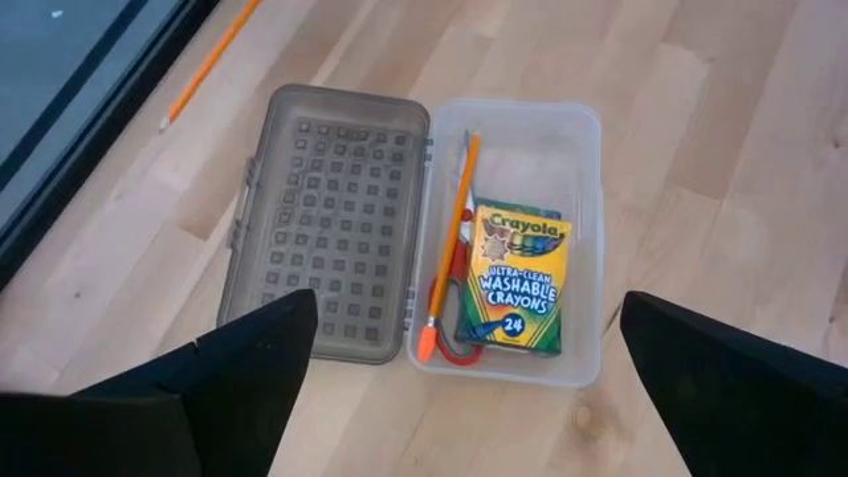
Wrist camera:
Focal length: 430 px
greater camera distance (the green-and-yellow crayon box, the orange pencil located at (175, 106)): The orange pencil.
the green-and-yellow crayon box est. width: 7 cm.
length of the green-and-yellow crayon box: 10 cm.
